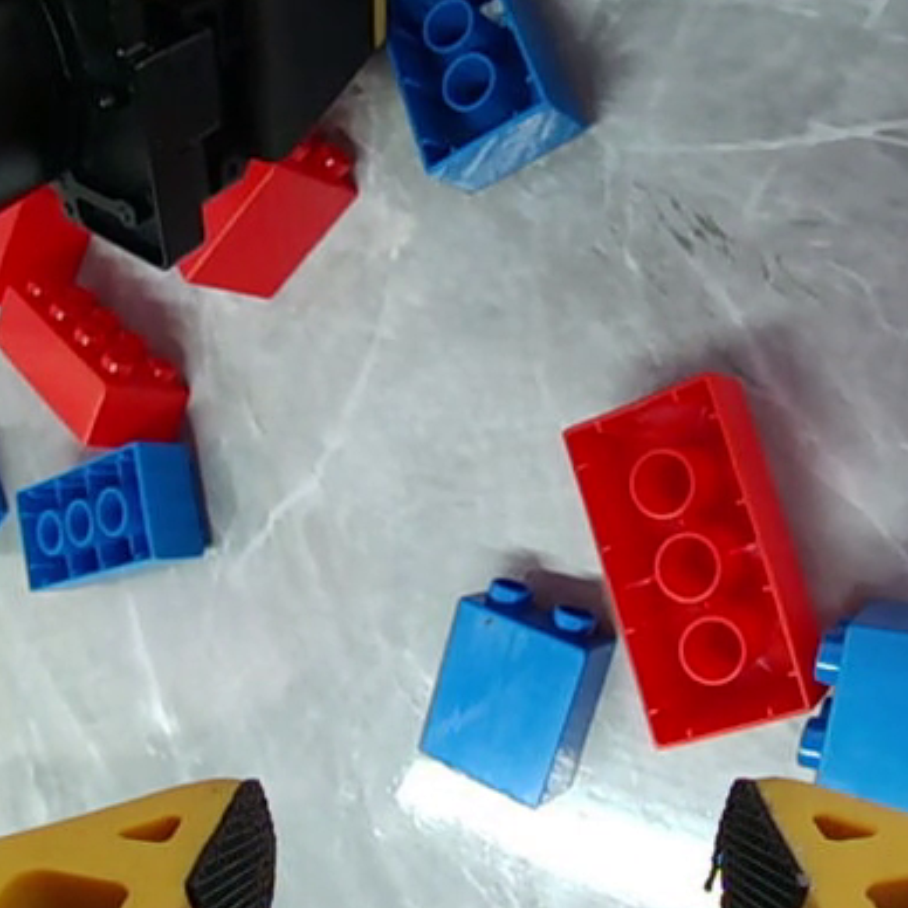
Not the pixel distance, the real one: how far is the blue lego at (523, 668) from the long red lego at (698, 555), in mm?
~44 millimetres
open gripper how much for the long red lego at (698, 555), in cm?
~3.4 centimetres
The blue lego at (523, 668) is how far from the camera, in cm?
~19.4 centimetres
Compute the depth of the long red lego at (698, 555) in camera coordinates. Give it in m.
~0.177 metres
